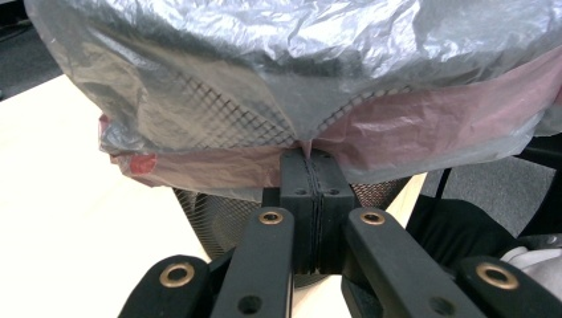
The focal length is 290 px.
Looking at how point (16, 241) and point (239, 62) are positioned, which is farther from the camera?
point (16, 241)

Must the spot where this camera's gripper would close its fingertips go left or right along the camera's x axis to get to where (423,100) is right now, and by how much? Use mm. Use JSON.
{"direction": "right", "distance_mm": 38}

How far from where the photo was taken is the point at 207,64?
0.282ft

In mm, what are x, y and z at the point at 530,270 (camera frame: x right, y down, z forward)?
(283, 127, 324)

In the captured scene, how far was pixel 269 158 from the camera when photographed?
0.396 feet

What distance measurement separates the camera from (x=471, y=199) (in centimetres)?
116.8

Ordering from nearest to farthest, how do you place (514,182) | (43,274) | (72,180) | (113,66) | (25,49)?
1. (113,66)
2. (43,274)
3. (72,180)
4. (514,182)
5. (25,49)

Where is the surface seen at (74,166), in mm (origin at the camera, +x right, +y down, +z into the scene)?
(-272, 9, 376)

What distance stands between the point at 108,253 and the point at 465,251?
0.447m

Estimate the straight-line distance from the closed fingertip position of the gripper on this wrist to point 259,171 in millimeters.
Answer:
26

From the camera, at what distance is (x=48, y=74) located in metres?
1.557

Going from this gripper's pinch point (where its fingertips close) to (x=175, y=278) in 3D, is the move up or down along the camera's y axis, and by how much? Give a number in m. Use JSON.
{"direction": "down", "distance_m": 0.017}

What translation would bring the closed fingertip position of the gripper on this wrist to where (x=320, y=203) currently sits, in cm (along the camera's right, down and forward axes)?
(0.2, 0.5, -3.2)

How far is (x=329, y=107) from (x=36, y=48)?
2.297 m

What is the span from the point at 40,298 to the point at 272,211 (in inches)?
12.76

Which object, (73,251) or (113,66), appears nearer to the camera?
(113,66)

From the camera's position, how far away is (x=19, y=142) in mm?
399

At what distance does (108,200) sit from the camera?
1.134 feet

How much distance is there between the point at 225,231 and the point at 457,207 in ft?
1.299

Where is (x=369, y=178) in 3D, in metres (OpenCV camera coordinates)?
(0.039, 0.008, 0.128)

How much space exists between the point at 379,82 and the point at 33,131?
1.666ft

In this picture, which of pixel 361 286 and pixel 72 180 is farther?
pixel 72 180

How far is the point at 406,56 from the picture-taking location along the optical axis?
85 mm

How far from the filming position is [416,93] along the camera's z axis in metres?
0.095

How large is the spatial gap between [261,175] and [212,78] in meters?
0.055

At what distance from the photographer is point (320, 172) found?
0.093 metres

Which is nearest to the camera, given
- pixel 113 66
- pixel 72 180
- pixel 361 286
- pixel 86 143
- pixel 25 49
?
pixel 361 286
